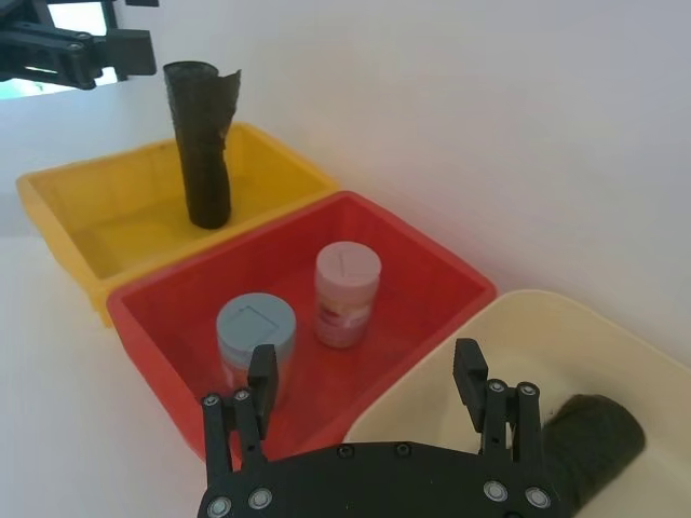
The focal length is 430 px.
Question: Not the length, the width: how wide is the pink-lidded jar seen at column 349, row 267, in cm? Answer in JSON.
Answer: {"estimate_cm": 4.4}

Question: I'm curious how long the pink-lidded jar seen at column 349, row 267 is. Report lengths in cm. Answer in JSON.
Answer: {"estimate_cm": 9.0}

